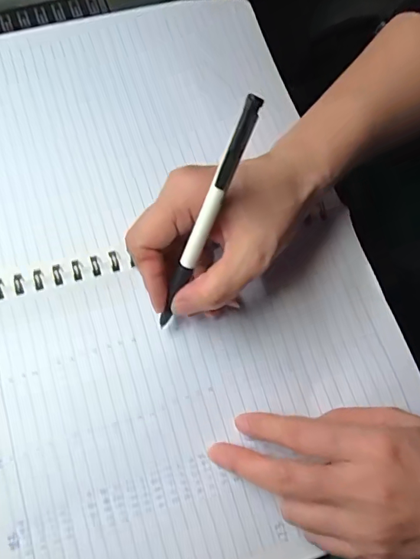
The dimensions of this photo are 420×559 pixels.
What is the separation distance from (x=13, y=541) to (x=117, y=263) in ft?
0.578

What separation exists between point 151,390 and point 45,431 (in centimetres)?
6.7

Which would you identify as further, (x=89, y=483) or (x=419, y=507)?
(x=89, y=483)

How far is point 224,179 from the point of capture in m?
0.220

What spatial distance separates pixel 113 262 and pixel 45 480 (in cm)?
14.2

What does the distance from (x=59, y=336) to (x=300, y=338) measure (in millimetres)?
155

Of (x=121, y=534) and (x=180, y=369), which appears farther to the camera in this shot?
(x=180, y=369)

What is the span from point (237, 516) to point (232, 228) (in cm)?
16.5

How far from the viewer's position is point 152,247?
240 millimetres

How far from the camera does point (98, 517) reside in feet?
0.753

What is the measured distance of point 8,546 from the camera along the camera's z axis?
21.8cm

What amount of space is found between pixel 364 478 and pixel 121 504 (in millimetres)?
133

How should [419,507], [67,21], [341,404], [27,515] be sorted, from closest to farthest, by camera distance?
1. [419,507]
2. [27,515]
3. [341,404]
4. [67,21]

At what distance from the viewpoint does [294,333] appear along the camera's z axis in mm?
289

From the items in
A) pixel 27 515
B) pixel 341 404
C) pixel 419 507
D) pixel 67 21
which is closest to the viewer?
pixel 419 507

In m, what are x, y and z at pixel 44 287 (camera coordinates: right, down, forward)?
(-0.107, 0.006, 0.276)

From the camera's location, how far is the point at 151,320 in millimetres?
278

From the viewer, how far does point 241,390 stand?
0.271 metres

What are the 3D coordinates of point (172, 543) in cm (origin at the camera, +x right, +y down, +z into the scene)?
(-2.2, 15.0, 22.8)

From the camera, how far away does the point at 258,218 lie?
0.239 metres

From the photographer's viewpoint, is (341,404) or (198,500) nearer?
(198,500)

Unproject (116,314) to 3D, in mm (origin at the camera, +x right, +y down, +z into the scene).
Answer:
(-60, 24, 276)

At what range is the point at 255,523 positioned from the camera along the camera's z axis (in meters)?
0.239
